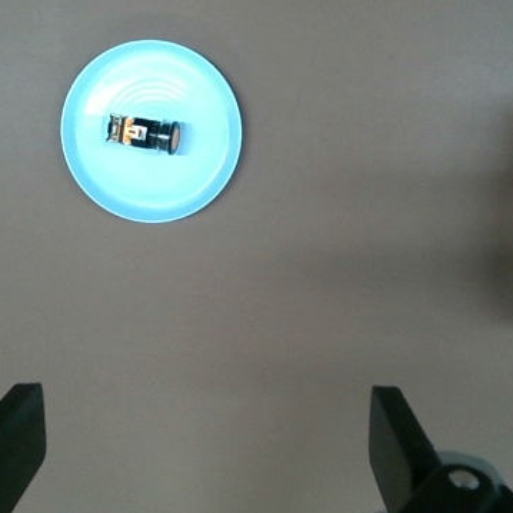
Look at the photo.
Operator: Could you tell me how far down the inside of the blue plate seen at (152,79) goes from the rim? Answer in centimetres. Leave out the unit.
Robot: 1.0
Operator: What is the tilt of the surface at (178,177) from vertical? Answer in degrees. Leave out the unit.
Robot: 88
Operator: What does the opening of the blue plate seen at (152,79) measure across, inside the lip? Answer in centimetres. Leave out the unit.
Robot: 17.1
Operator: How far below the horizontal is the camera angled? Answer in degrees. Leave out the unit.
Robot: 76
